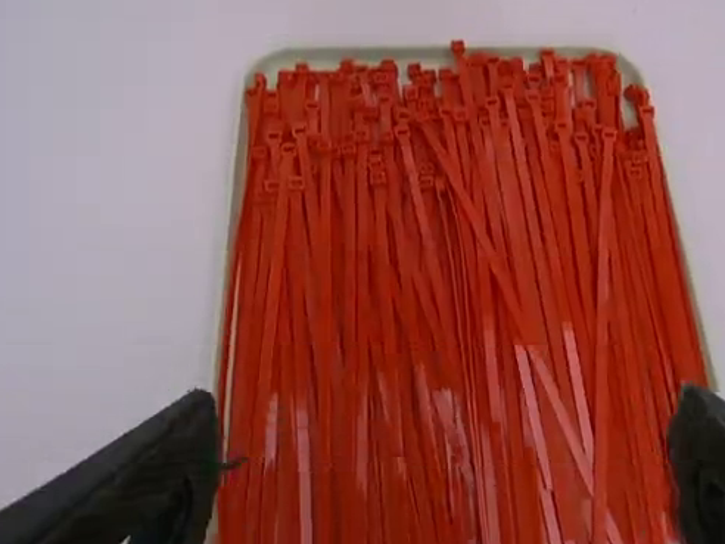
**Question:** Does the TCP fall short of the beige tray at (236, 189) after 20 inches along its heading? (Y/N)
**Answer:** N

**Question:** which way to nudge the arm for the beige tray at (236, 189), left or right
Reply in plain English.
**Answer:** The beige tray at (236, 189) lies to the gripper's left.

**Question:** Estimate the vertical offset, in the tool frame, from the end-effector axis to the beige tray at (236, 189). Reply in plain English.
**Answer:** The up/down move of the end effector in its own frame that lines it up with the beige tray at (236, 189) is 2.6 inches down.

